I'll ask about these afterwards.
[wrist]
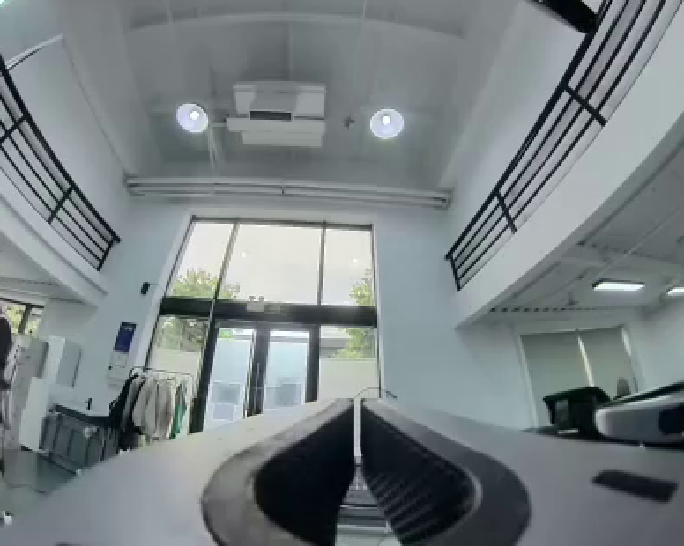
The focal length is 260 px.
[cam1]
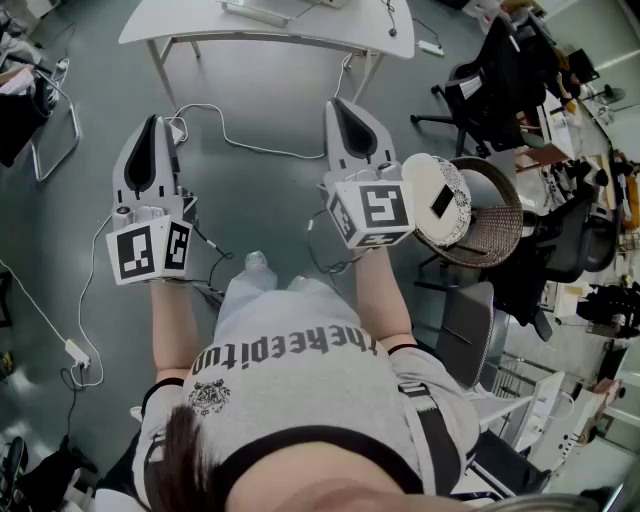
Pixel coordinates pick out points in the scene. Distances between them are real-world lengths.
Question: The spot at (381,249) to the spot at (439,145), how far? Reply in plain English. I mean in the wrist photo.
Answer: That's roughly 233 cm.

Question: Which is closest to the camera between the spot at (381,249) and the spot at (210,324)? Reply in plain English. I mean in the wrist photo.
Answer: The spot at (210,324) is in front.

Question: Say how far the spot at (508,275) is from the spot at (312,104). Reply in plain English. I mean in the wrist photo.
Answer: Close to 368 cm.

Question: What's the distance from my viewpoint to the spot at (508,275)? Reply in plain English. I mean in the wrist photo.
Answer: Looks like 269 cm.

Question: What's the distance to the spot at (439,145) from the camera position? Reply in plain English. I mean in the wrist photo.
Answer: Looks like 452 cm.

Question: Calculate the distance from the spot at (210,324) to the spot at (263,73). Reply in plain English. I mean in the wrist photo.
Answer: Close to 427 cm.

